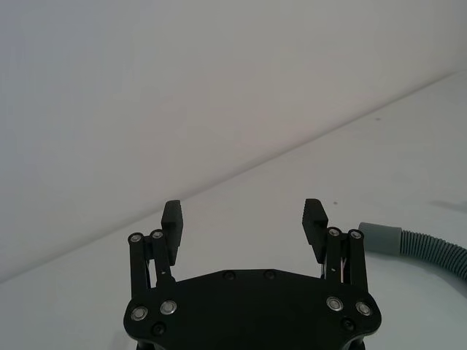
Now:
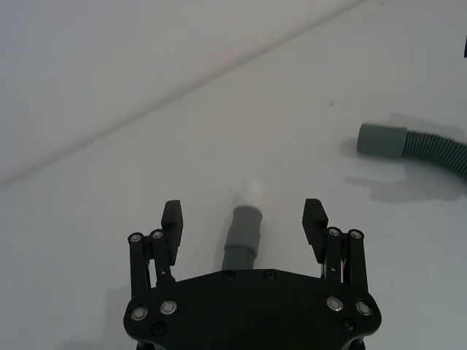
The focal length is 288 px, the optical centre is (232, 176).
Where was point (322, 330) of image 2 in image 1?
on the gripper
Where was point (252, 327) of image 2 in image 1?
on the gripper
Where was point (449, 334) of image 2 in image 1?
out of view
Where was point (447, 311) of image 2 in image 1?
out of view
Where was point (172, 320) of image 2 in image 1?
on the gripper
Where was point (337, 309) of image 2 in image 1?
on the gripper
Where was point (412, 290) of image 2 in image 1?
out of view
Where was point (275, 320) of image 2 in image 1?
on the gripper
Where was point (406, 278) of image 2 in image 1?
out of view
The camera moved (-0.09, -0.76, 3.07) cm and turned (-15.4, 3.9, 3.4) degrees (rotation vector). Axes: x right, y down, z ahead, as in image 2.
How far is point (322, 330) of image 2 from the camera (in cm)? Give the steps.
Same point in image 1: it moves with the camera, so can't triangulate
Depth by eye ≈ 9.4 cm
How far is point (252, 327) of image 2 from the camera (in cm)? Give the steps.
Same point in image 1: it moves with the camera, so can't triangulate
Depth by eye ≈ 9.3 cm
